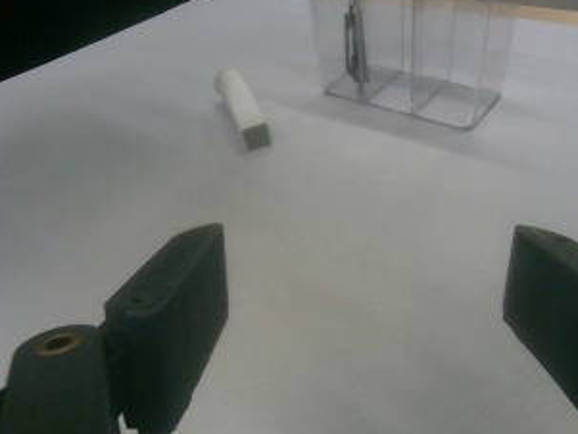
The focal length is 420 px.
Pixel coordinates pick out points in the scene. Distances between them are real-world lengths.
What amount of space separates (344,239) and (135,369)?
16.1 centimetres

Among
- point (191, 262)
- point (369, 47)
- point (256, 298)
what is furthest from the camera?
point (369, 47)

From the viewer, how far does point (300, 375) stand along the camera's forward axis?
17.0 cm

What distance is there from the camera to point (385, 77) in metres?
0.284

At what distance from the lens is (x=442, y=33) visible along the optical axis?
23.6 cm

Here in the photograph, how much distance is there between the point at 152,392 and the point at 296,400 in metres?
0.107

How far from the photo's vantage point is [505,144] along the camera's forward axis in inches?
9.91

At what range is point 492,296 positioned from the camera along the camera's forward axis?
0.585ft

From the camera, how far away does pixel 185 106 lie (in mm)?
357

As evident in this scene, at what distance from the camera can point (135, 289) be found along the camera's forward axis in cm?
7.3

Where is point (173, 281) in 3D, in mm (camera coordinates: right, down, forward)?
(-20, 11, 75)

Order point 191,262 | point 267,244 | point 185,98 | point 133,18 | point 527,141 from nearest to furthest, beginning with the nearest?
point 191,262
point 267,244
point 527,141
point 185,98
point 133,18

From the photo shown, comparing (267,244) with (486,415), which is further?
(267,244)

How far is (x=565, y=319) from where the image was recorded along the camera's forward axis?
74mm

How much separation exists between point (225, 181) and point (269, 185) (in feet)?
0.100

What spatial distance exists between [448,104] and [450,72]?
0.023 m

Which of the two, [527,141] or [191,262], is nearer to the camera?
[191,262]

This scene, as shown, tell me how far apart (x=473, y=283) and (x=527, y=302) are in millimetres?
105

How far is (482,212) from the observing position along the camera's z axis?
21.5cm

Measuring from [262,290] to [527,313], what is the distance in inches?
5.37

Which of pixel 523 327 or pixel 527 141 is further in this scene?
pixel 527 141

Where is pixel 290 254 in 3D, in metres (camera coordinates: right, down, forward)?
(0.001, 0.020, 0.219)

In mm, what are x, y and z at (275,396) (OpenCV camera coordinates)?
(-5, 72, 166)
